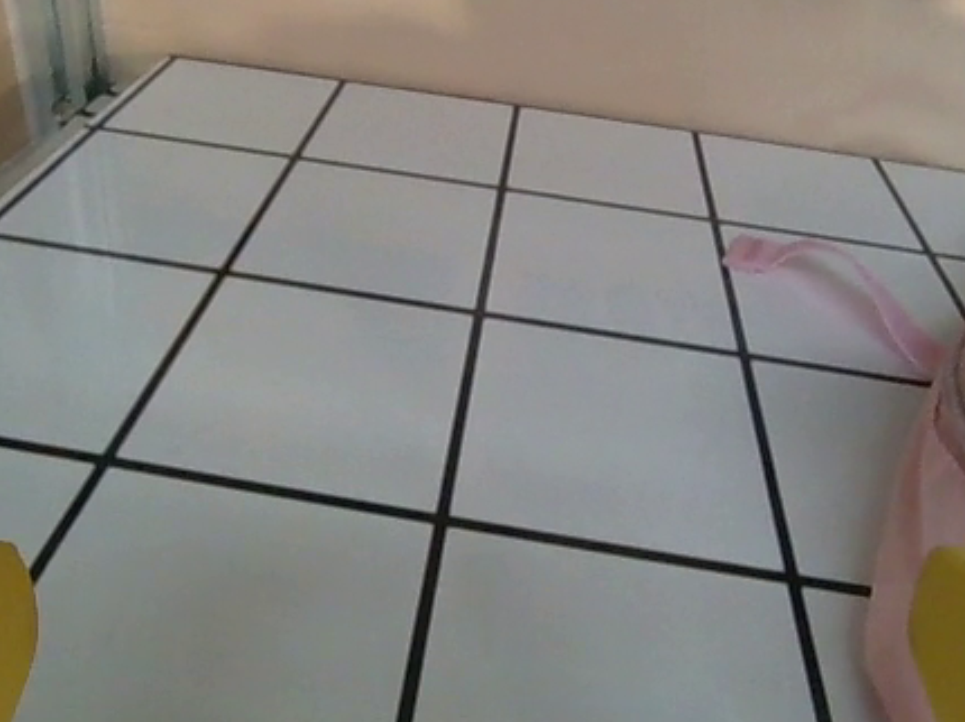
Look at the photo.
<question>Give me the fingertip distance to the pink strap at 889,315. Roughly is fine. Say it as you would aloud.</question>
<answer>Thirty-two centimetres.</answer>
